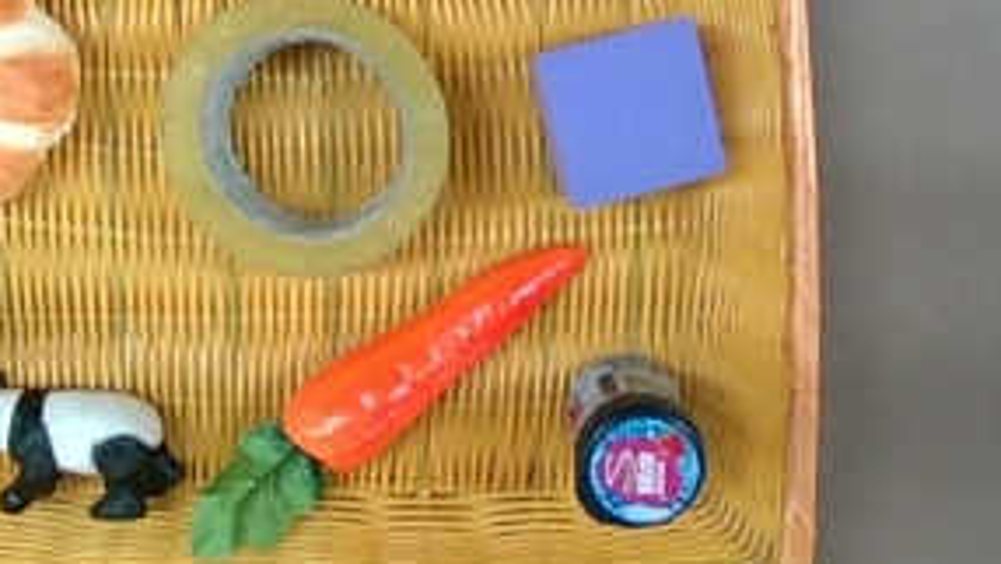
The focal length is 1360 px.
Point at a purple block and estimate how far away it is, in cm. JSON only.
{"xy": [631, 124], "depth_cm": 50.9}
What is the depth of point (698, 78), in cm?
50.8
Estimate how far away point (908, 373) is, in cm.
59.1
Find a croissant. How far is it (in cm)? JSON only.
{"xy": [1, 71], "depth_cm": 52.0}
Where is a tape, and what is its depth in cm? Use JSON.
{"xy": [306, 246], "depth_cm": 54.6}
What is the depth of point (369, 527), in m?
0.572
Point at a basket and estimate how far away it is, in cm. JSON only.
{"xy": [89, 282], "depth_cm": 57.9}
